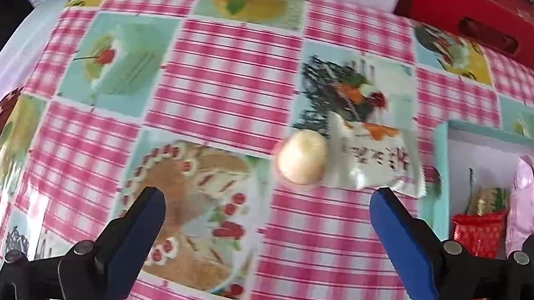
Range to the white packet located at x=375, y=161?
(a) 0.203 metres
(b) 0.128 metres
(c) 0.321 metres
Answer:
(a)
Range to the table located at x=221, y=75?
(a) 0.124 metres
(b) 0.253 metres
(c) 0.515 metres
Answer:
(b)
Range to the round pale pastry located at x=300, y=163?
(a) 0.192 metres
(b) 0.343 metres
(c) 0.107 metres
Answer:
(a)
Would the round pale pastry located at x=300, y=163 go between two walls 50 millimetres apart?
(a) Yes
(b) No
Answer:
(a)
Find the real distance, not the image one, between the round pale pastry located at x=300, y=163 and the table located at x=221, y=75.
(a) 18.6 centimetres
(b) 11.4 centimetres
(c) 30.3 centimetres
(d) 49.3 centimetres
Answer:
(b)
